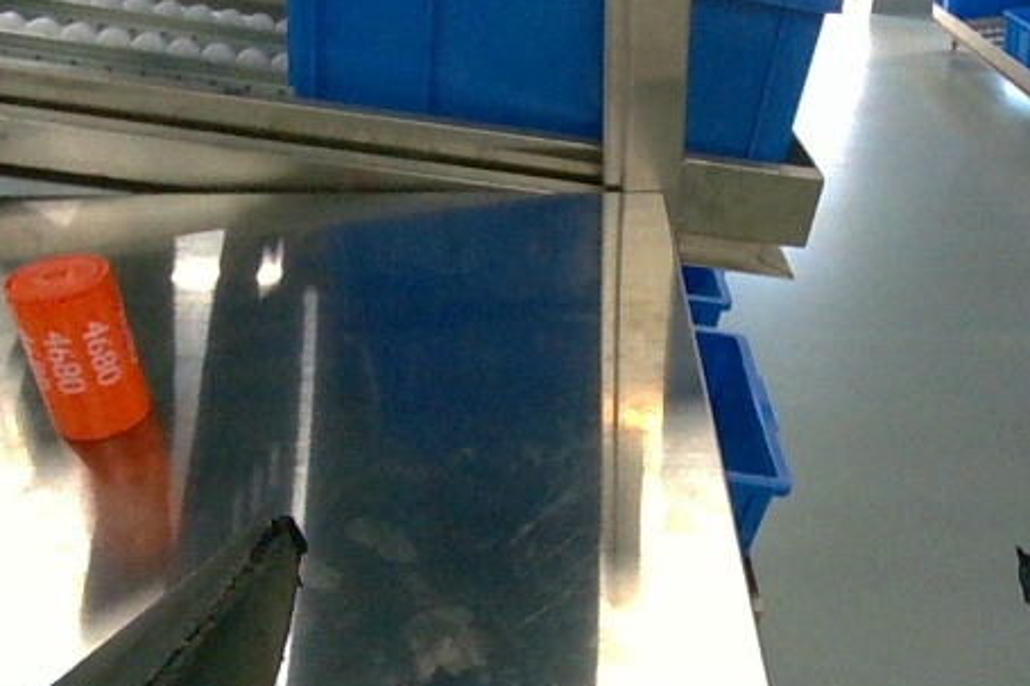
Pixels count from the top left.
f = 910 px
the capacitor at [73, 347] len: 4 inches
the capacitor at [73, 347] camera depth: 17 inches
